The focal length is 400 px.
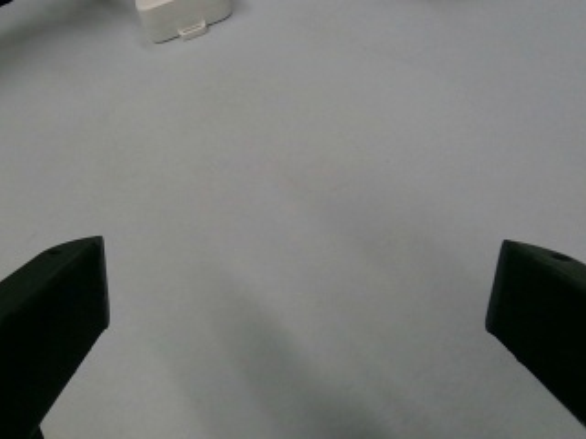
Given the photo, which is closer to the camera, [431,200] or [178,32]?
[431,200]

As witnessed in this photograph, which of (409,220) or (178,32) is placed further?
(178,32)

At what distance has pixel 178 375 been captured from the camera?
0.153m

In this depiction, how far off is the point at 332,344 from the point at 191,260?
0.075 meters

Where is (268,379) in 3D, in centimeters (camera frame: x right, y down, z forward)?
(-0.9, 6.0, 14.8)

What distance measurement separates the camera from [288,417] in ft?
0.457

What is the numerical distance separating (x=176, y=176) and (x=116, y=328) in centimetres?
8.7

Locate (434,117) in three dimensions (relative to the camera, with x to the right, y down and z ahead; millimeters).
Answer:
(71, -51, 208)

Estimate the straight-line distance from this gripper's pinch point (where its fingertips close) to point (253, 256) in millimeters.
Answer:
69

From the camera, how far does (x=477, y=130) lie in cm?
19.9

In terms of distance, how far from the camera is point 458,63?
22.8 cm

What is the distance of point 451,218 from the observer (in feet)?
0.571

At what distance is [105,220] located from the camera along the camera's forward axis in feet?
0.678

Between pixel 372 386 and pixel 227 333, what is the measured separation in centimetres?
5.8

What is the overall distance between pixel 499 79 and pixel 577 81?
1.31 inches

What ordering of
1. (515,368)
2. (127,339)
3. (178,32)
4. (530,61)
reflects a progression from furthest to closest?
(178,32) > (530,61) > (127,339) > (515,368)

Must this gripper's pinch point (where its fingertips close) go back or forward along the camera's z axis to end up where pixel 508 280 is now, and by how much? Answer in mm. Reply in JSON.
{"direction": "back", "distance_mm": 22}

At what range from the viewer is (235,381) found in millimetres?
149

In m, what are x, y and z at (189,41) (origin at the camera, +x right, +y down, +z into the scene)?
(-0.079, -0.136, 0.296)

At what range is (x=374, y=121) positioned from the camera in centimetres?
21.4

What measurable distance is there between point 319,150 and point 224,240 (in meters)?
0.068

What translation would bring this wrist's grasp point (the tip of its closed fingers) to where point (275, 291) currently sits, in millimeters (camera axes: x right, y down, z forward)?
(-6, 24, 55)

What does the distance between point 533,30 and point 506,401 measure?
20.2 centimetres

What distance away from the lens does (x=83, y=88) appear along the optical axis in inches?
11.28

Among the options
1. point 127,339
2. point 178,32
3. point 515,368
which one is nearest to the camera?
point 515,368

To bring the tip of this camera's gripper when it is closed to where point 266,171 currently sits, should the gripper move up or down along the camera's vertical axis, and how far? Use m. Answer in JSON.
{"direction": "up", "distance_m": 0.032}

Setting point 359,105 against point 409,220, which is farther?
point 359,105
